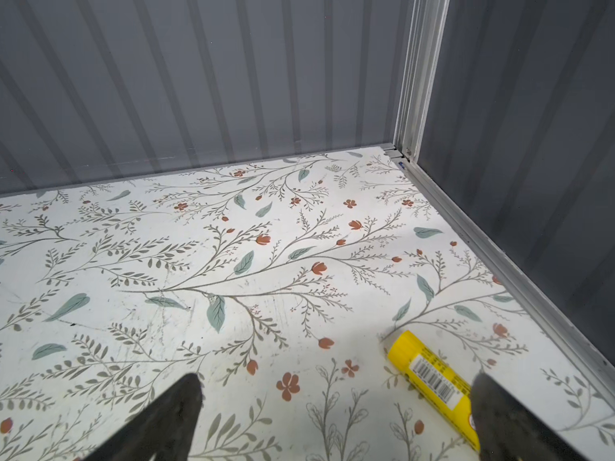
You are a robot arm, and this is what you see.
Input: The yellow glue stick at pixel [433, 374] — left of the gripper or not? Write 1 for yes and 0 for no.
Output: 0
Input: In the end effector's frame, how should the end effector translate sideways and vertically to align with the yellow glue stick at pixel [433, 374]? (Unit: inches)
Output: right: 2.5 in and down: 2.6 in
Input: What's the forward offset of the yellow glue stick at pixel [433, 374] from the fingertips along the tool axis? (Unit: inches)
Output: 2.2 in
